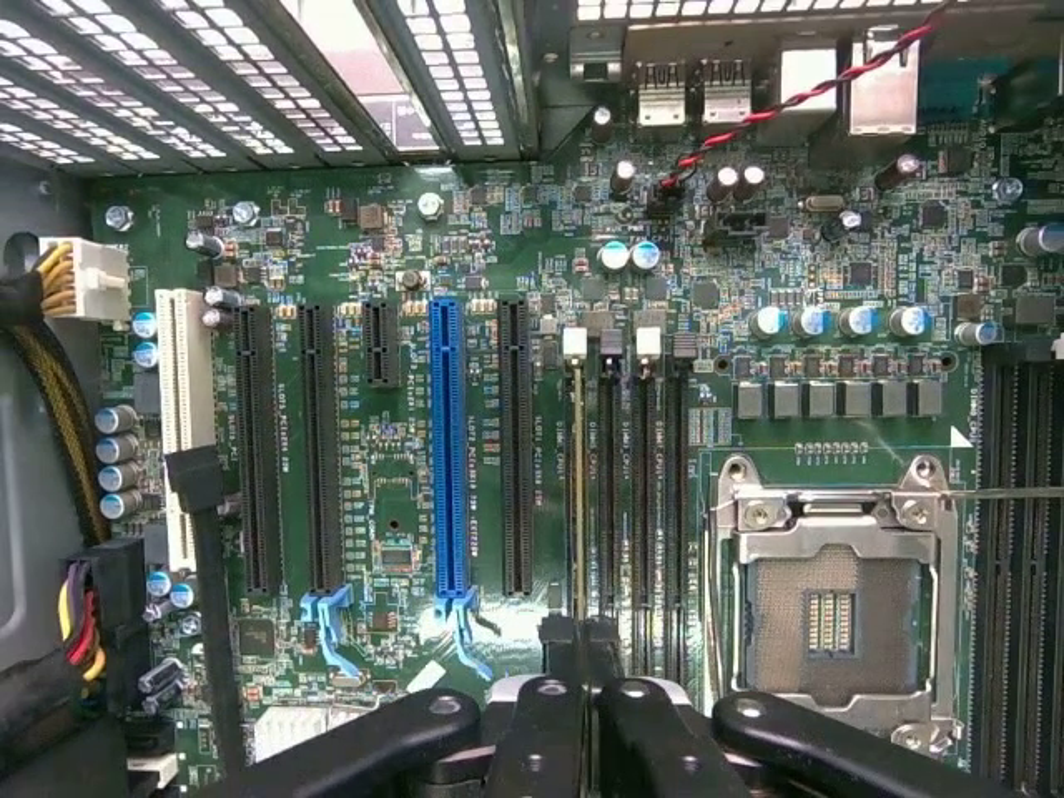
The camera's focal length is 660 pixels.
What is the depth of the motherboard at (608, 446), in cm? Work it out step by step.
Actual size ≈ 26.4 cm
Opposite edges: (138, 459), (982, 437)
Apparent size = √((982 - 138)² + (459 - 437)²) = 844 px
Depth = focal length × actual size / apparent size = 660 × 26.4 / 844 = 20.6 cm
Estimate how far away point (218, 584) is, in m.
0.202
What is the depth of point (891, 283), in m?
0.193
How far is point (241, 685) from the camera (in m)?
0.215
